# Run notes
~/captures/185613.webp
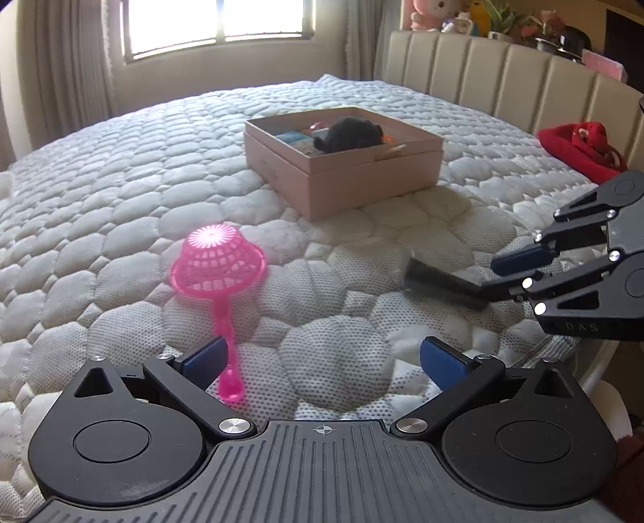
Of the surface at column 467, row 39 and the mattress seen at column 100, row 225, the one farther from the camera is the surface at column 467, row 39.
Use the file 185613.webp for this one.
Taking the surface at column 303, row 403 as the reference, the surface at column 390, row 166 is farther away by 152 mm.
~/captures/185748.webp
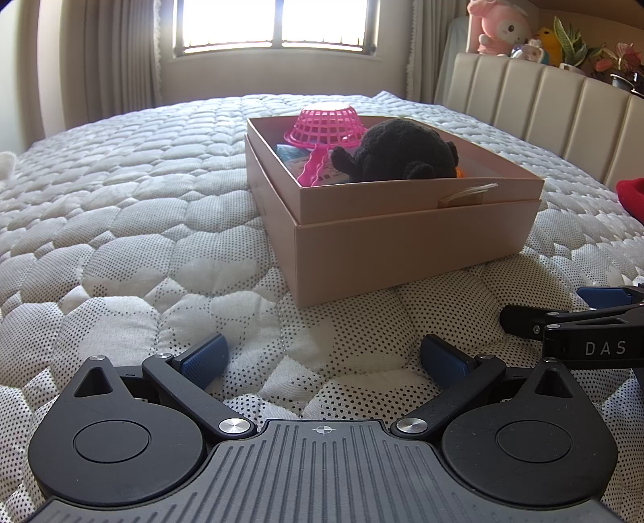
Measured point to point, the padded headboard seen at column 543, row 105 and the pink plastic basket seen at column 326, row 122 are 1035 mm apart.
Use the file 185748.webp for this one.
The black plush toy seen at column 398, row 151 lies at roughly 152 mm from the camera.
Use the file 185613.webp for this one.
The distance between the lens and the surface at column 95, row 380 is 70 mm.
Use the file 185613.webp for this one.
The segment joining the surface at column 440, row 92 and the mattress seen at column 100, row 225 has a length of 1343 mm.
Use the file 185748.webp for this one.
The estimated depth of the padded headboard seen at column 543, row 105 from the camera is 737 mm.
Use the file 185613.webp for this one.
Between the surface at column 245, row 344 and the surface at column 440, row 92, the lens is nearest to the surface at column 245, row 344.
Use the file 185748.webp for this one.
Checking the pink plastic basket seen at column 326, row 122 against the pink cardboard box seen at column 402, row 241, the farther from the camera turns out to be the pink plastic basket.
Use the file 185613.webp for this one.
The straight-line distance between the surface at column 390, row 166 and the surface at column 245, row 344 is 234 mm.
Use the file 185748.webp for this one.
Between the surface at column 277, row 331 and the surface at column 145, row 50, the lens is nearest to the surface at column 277, row 331.
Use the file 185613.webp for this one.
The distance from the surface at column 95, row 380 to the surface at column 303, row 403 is 113 mm.
